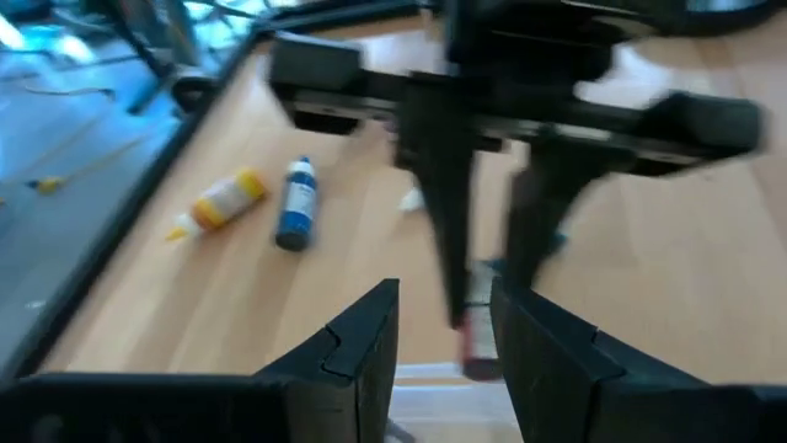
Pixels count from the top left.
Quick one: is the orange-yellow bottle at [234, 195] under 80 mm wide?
Yep.
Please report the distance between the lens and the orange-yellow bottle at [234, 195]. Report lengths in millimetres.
427 mm.
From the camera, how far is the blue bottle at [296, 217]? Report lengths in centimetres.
37.7 cm.
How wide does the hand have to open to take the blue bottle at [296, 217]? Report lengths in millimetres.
32 mm.
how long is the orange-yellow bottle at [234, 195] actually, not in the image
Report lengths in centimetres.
11.6 cm.
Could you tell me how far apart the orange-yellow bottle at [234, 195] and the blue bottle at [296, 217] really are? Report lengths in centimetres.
9.8 cm.
